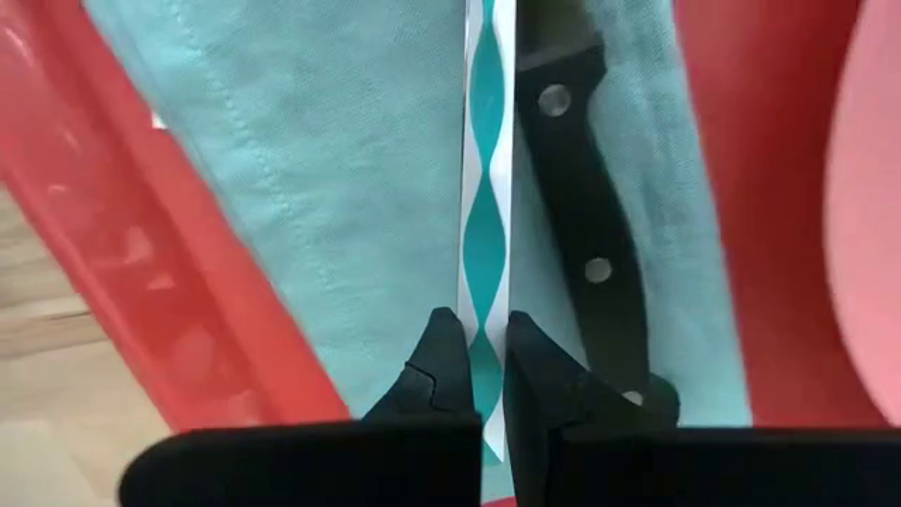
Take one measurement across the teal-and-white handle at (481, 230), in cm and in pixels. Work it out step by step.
True size: about 1.0 cm
Edge pixels: (461, 230), (510, 231)
Size in the image = sqrt((510 - 461)^2 + (231 - 230)^2) = 49 px
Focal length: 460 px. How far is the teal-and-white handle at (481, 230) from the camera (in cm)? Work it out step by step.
Depth = focal length * true size / size in the image = 460 * 1.0 / 49 = 9.4 cm
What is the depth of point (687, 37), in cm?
9.5
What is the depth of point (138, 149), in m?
0.12
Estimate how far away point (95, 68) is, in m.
0.11
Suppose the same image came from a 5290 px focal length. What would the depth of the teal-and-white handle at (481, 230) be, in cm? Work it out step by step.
Depth = focal length * true size / size in the image = 5290 * 1.0 / 49 = 108.0 cm
